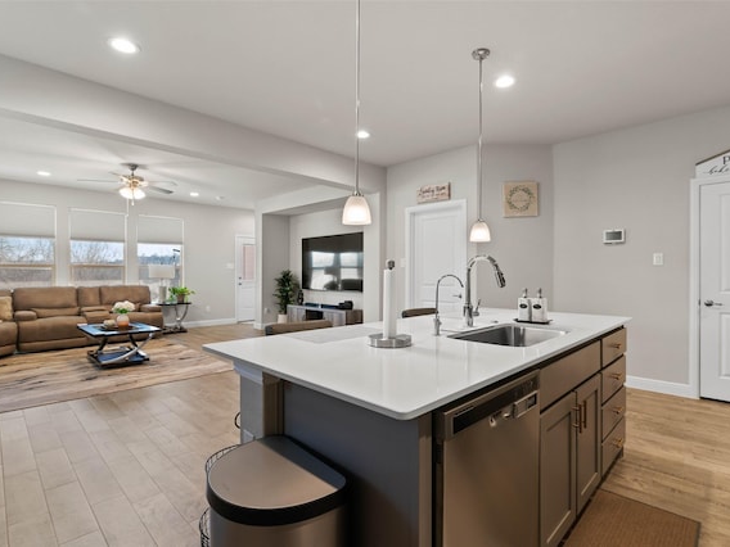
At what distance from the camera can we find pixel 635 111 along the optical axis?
3457 mm

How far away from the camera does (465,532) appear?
3.64ft

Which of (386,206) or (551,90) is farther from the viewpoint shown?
(386,206)

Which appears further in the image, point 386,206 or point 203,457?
point 386,206

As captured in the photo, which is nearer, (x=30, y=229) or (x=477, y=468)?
(x=477, y=468)

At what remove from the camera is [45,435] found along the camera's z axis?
9.38 feet

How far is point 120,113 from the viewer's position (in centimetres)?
318

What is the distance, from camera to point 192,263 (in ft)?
27.2

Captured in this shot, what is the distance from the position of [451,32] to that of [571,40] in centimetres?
78

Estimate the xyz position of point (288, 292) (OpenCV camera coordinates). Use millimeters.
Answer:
(-1581, 389, 8056)

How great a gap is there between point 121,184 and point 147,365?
3.17 meters

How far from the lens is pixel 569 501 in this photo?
1682 millimetres

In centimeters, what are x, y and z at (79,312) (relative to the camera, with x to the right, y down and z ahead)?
(-464, 64, 638)

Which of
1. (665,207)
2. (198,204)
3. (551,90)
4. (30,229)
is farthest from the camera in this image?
(198,204)

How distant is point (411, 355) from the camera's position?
1528mm

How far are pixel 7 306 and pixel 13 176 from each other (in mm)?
2022

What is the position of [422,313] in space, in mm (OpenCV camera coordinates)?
(488, 342, 3232)

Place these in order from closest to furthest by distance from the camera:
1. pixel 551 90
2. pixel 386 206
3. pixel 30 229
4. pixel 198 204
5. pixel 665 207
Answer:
pixel 551 90
pixel 665 207
pixel 386 206
pixel 30 229
pixel 198 204

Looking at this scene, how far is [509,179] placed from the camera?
4396mm

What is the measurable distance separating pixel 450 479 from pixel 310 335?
3.60ft

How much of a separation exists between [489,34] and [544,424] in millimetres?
2286

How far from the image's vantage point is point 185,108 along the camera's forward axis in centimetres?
354

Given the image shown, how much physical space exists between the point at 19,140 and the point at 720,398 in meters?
7.61
